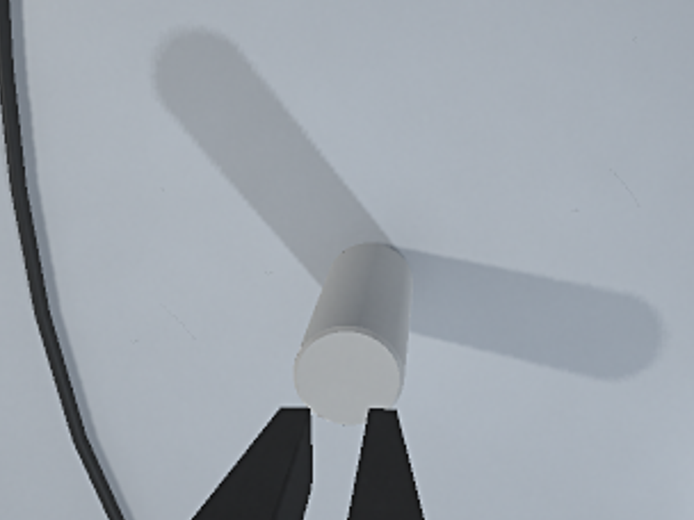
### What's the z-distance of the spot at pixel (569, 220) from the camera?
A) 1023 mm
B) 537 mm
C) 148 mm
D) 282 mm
D

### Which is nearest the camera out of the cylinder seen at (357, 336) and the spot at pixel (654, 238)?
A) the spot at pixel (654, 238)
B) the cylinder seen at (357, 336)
B

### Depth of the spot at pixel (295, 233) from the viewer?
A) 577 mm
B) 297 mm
B

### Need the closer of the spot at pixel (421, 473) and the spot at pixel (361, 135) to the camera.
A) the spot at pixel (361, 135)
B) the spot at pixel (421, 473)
A

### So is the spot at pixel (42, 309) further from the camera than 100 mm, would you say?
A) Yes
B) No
A

